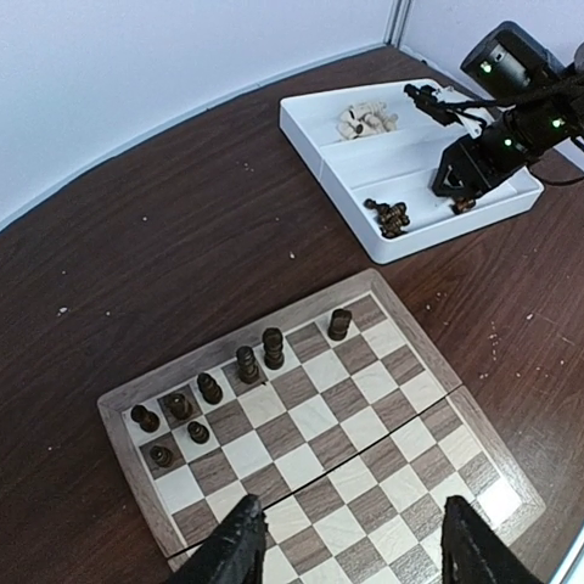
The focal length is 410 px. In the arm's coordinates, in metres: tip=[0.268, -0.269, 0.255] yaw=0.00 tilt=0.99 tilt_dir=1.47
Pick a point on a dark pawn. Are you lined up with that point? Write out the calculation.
Dark pawn: at (142, 416)
Spot straight below the gripper: (312, 527)
Gap right in the picture ≈ -0.131 m
Gap up in the picture ≈ 0.067 m
Picture right, in the arm's axes = (cos(yaw), sin(yaw)) = (cos(0.00), sin(0.00)) = (1.000, 0.000)
Picture up, in the arm's axes = (-sin(yaw), cos(yaw)) = (0.000, 1.000)
Move = gap right × picture right + gap up × picture up = -0.131 × (1.000, 0.000) + 0.067 × (0.000, 1.000) = (-0.131, 0.067) m
Target = tip + move = (0.268, -0.269) + (-0.131, 0.067) = (0.137, -0.202) m
Distance to move = √((-0.131)² + 0.067²) = 0.147 m
Lined up (within 0.02 m)? 0.147 ≥ 0.02, so no
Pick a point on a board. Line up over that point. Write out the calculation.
Board: at (348, 402)
Spot straight below the gripper: (312, 527)
Gap right in the picture ≈ 0.026 m
Gap up in the picture ≈ 0.103 m
Picture right, in the arm's axes = (cos(yaw), sin(yaw)) = (cos(0.00), sin(0.00)) = (1.000, 0.000)
Picture up, in the arm's axes = (-sin(yaw), cos(yaw)) = (0.000, 1.000)
Move = gap right × picture right + gap up × picture up = 0.026 × (1.000, 0.000) + 0.103 × (0.000, 1.000) = (0.026, 0.103) m
Target = tip + move = (0.268, -0.269) + (0.026, 0.103) = (0.294, -0.166) m
Distance to move = √(0.026² + 0.103²) = 0.106 m
Lined up to begin with (within 0.02 m)? 0.106 ≥ 0.02, so no
